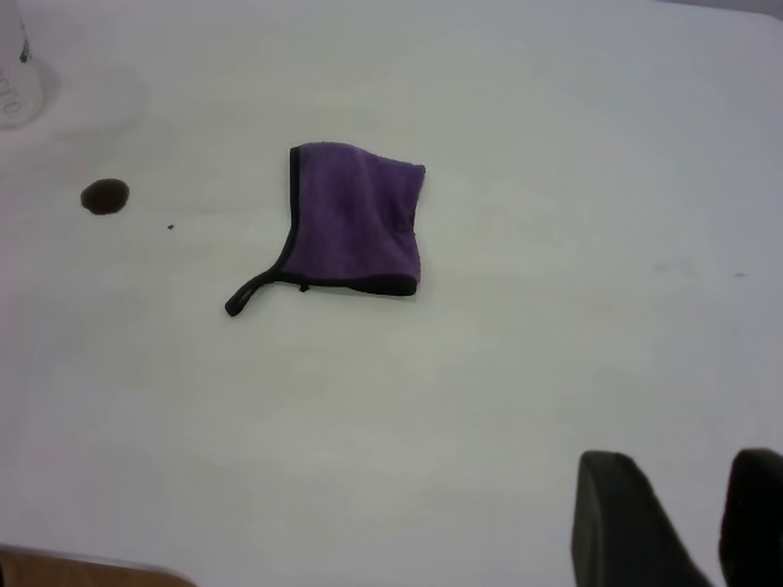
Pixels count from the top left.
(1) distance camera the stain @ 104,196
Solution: Roughly 0.586 metres.
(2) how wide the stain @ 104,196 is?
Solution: Roughly 0.036 metres.
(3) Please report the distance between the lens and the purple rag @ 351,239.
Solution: Roughly 0.561 metres.
